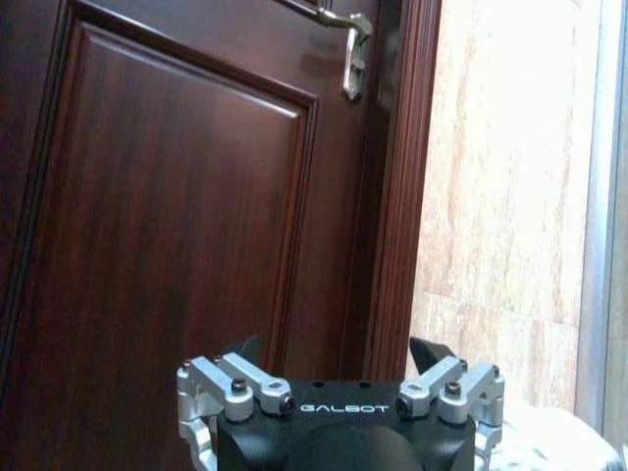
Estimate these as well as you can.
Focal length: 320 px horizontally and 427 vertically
### Out of the spot at (340, 28) and the dark door seen at (177, 216), which one is the farther away?
The spot at (340, 28).

### For the log: distance between the dark door seen at (177, 216) and the spot at (175, 246) in millimetres?
42 millimeters.

### What's the distance between the spot at (178, 180) and the spot at (340, 28) in millimetres?
418 millimeters.

